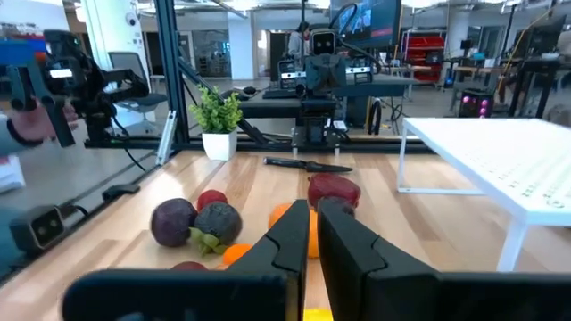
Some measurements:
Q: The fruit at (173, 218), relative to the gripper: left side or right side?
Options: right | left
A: left
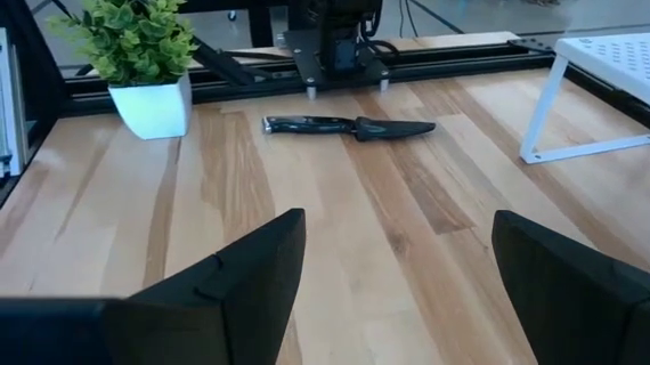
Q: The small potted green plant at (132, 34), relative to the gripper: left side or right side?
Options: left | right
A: left
